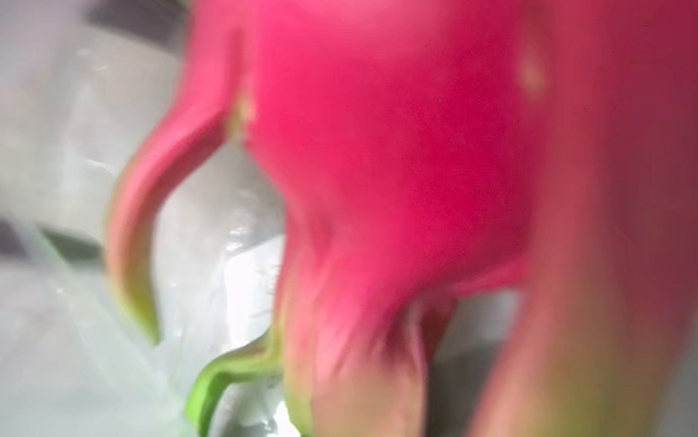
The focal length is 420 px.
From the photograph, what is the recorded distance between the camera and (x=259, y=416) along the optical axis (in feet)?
0.402

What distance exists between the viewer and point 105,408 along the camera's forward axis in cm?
14.7

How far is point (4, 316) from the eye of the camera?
0.614 ft

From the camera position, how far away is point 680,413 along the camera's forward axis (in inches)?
3.43

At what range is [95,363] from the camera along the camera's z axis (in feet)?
0.511

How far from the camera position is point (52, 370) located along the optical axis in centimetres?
16.3

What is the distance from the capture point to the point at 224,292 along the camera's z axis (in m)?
0.145

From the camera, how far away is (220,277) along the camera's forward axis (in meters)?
0.148
